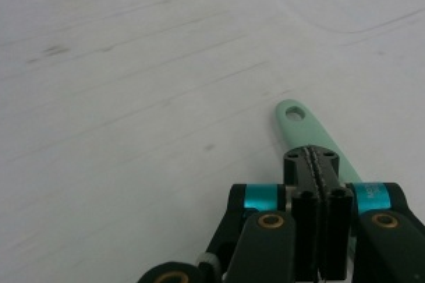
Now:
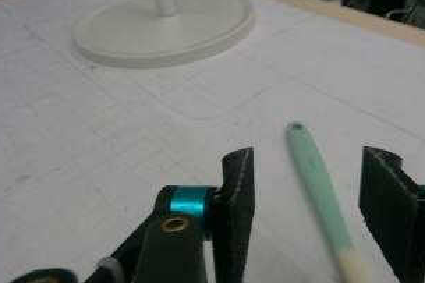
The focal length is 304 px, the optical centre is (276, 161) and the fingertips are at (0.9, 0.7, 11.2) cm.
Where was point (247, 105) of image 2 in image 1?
[396, 26]
